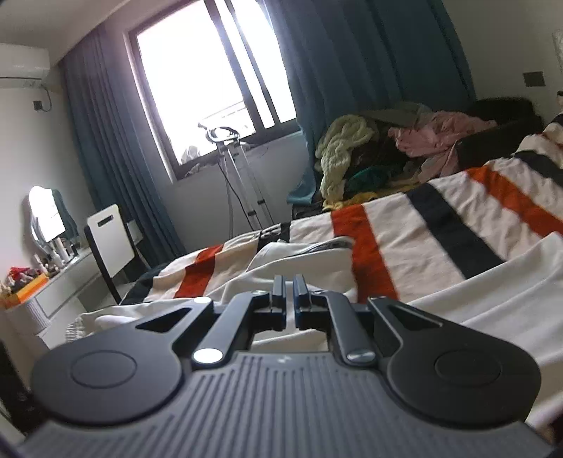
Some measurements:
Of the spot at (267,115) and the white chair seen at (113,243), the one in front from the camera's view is the white chair seen at (113,243).
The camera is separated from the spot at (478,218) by 0.5 metres.
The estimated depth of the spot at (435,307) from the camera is 0.3 metres.
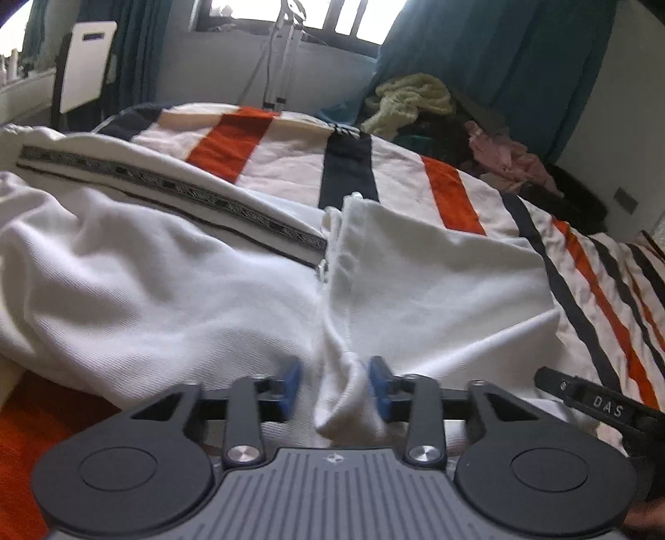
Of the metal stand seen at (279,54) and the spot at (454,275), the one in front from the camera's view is the spot at (454,275).
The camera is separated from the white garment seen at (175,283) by 0.2 metres.
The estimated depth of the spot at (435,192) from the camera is 0.6 metres.
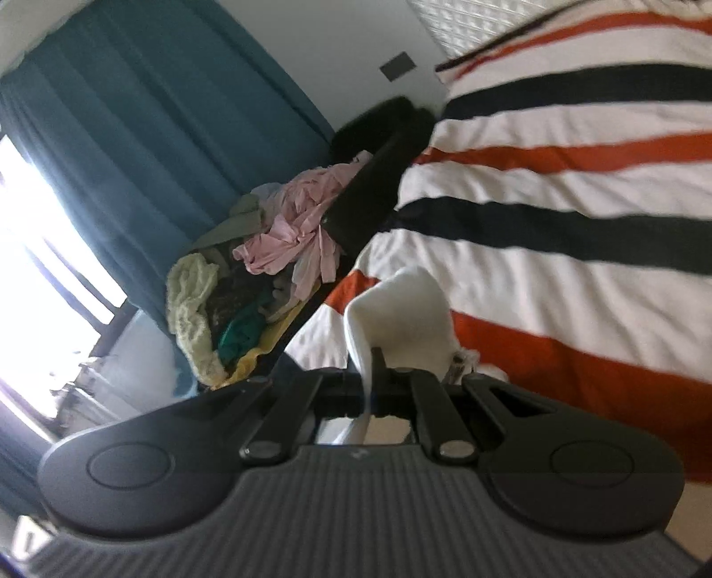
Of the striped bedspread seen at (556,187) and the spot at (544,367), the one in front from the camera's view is the spot at (544,367).
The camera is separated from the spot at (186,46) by 1.3 metres.
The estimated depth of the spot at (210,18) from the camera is 1.3 metres.
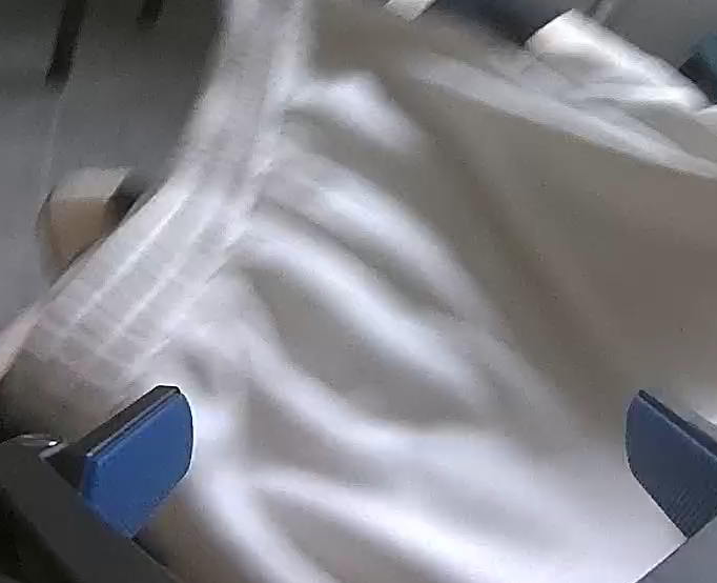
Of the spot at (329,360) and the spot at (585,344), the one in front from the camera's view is the spot at (329,360).
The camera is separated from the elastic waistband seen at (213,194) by 0.4 metres.
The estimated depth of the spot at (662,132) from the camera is 0.6 metres.
